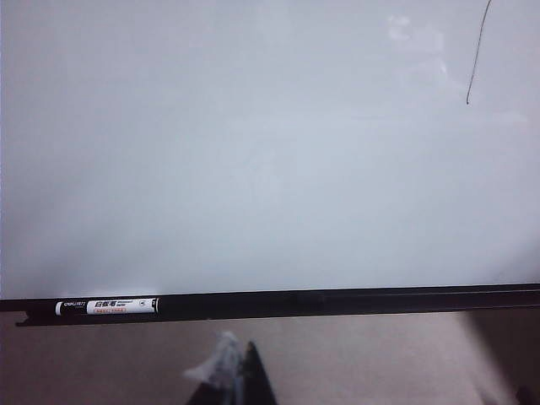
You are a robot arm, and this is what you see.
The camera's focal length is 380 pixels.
Input: In the actual world, the point at (216, 232) is how far from the black ledge near (355, 299)? I need it in inches. Round it. Write numbers in words.
Output: seven inches
Input: please estimate depth for the black ledge near (355, 299)
I need it in inches. Round it. Write numbers in words.
Output: eighteen inches
Input: Tell me how far it is between the point at (285, 34) and the point at (445, 341). I need it in inches. Round it. Write numbers in words.
Output: forty-seven inches
Input: depth of the point at (121, 288)
I need it in inches. Round it. Write numbers in words.
Output: seventeen inches
Input: Need the closer of the point at (442, 223) and the point at (285, 34) to the camera.
Output: the point at (285, 34)
Input: Camera-to-point at (369, 30) range? I need it in inches. Round it. Write numbers in words.
Output: thirteen inches
Input: Depth check: is the point at (445, 341) in front of the point at (216, 232) from the camera's point of view? Answer yes or no.
Output: no
